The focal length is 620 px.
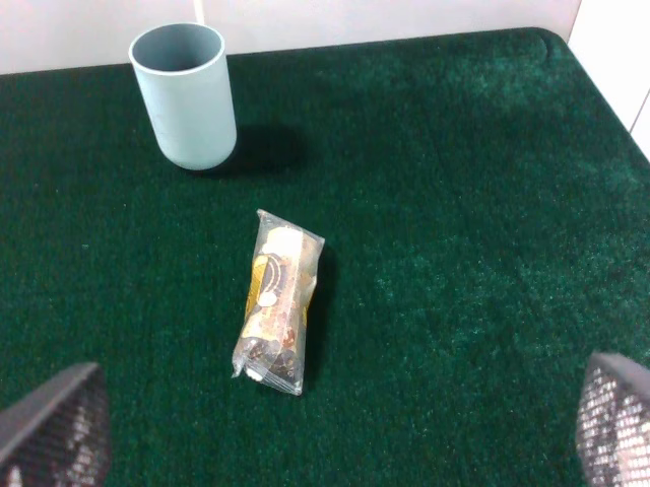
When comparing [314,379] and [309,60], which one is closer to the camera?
[314,379]

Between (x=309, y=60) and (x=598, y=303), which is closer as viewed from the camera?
(x=598, y=303)

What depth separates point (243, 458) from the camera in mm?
378

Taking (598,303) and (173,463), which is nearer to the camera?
(173,463)

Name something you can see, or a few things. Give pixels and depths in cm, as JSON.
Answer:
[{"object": "snack packet", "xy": [276, 300], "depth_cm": 40.9}]

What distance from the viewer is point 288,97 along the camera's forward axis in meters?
0.604

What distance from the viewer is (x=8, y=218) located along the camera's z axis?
501 mm

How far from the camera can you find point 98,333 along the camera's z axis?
1.422ft

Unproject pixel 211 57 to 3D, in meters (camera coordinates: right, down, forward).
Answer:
(-0.094, -0.152, 0.505)

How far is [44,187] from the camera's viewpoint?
524 millimetres

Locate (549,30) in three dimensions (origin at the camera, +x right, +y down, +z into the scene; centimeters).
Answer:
(24.3, -23.3, 68.2)

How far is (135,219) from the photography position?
501mm

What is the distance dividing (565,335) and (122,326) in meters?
0.310

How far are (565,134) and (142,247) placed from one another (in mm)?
387

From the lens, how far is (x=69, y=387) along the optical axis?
0.320ft

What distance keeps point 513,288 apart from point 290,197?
192mm

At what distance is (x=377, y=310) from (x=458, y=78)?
0.296 m

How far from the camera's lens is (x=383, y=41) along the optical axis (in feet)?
2.195
